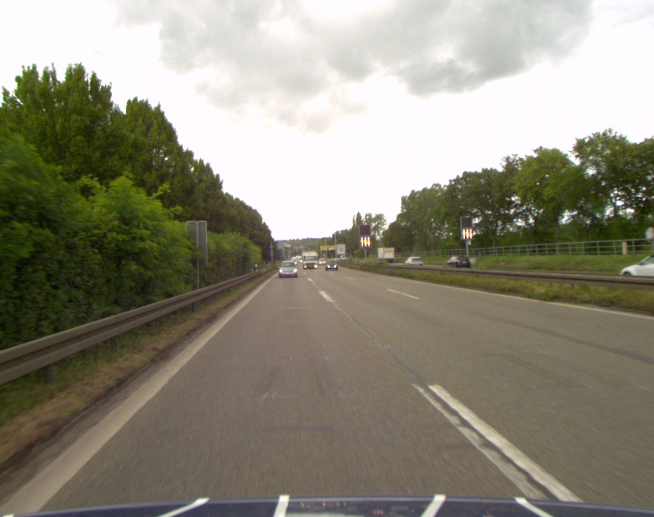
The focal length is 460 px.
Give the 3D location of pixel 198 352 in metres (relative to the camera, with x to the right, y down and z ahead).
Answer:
(-2.48, 1.78, 8.44)

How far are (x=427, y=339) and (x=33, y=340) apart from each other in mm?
6874

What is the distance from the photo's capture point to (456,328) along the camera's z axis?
35.1 feet

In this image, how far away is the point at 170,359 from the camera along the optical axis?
7.81m

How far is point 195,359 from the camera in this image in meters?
7.85

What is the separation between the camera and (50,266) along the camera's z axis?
605 centimetres

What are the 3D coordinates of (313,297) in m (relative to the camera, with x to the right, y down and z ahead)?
(-0.73, 1.70, 19.84)

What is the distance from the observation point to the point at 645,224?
42.4 m

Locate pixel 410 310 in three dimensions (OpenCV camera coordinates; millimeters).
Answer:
(2481, 1621, 14492)

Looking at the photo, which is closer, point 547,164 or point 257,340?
point 257,340

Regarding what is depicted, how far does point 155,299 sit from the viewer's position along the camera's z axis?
34.0ft

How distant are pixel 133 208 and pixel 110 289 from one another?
1767 mm

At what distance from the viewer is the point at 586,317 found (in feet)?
39.9

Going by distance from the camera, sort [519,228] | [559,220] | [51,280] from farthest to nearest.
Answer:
[519,228], [559,220], [51,280]

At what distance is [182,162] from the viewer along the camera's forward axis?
3316 centimetres

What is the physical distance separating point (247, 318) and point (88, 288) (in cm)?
618

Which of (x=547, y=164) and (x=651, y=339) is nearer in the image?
(x=651, y=339)

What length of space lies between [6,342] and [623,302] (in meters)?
14.7

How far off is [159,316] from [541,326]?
839cm

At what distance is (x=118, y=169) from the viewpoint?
60.8ft

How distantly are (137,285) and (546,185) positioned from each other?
53.4m

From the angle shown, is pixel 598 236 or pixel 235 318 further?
pixel 598 236

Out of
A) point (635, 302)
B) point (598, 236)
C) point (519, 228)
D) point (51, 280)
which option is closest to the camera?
point (51, 280)
